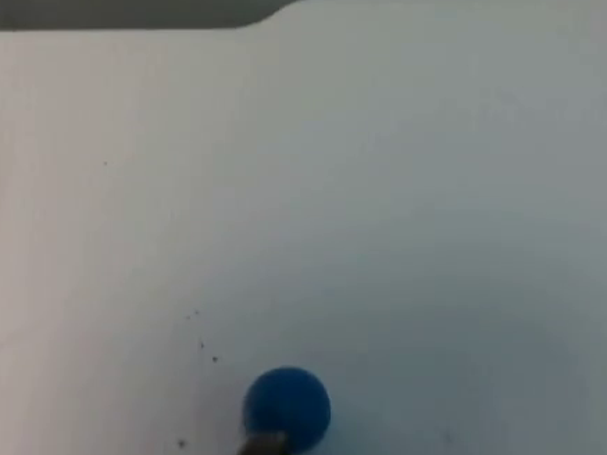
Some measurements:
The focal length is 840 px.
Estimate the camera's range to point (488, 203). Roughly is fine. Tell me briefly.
About 50 cm.
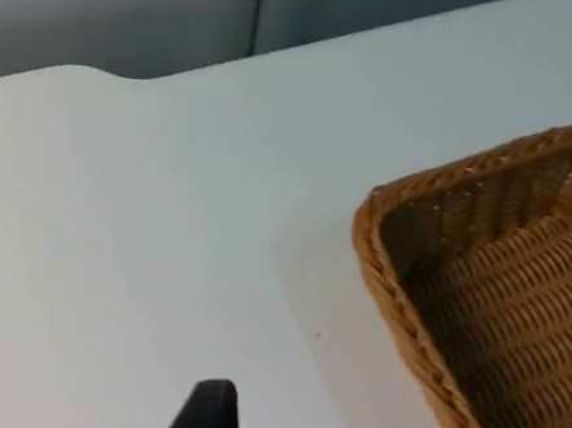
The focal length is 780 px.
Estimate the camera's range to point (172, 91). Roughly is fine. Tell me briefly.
About 55 cm.
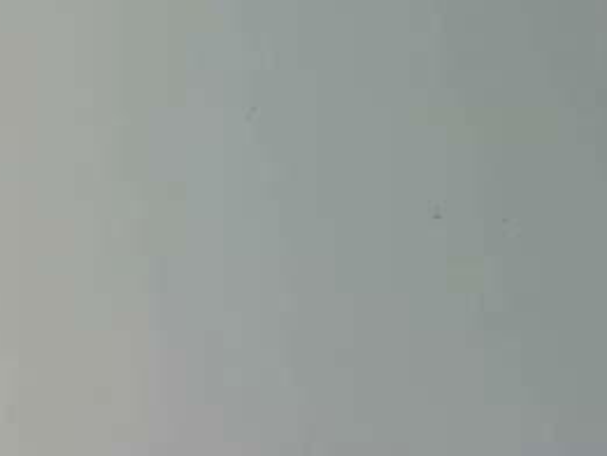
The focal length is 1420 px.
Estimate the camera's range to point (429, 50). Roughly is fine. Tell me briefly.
About 56 cm.
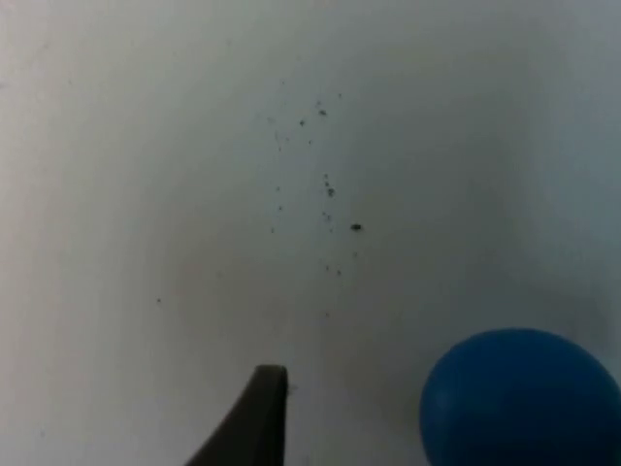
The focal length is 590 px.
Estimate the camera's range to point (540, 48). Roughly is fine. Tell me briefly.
About 14 cm.
